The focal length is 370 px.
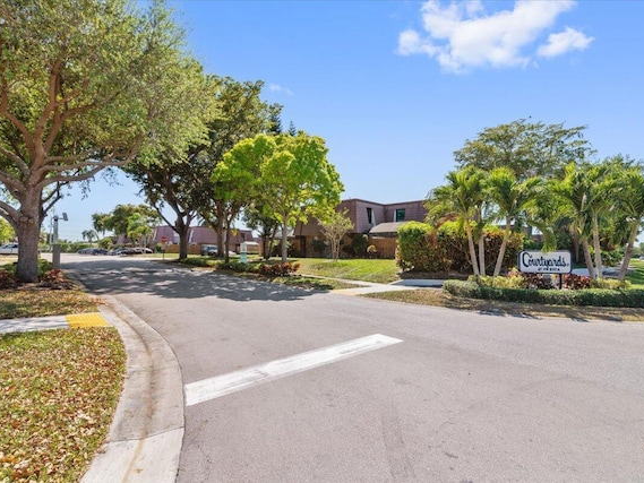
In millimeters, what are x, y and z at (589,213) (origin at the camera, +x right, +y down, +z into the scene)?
(8190, -868, 11220)

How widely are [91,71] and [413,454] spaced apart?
12.3 meters

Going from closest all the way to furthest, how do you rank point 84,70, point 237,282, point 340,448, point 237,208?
point 340,448, point 84,70, point 237,282, point 237,208

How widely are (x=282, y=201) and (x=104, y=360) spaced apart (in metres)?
14.7

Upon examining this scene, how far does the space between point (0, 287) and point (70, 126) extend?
22.6ft

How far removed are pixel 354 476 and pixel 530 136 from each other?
3537 cm

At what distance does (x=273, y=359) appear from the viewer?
573cm

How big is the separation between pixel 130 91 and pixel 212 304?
6.68m

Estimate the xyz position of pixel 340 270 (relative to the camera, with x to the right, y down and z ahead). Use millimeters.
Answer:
(1027, 1659, 21042)

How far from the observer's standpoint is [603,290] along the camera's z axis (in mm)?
10672

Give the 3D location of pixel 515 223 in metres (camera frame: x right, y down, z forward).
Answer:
(6.69, -0.63, 12.72)

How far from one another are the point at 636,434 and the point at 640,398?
1115 mm

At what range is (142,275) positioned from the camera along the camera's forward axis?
20.4 metres

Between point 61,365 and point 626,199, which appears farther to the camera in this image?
point 626,199

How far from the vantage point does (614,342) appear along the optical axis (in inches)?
267

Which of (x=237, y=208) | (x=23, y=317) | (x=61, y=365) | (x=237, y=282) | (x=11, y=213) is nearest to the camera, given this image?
(x=61, y=365)

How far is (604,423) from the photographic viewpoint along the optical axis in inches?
142

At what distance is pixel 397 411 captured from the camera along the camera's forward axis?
390cm

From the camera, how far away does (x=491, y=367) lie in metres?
5.30

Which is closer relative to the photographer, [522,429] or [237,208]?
[522,429]

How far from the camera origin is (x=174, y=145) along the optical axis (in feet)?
45.2

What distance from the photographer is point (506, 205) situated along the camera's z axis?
12.0 m
